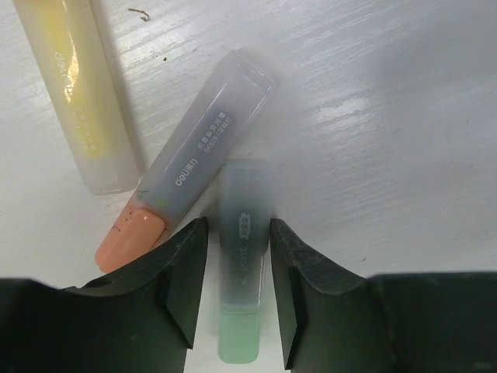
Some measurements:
**Question:** Distance, please: fingertips to the yellow pastel pen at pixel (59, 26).
**Answer:** 10.4 centimeters

**Question:** Give me the side offset to the pink cap, measured from the fingertips.
**Answer:** left 4.6 centimeters

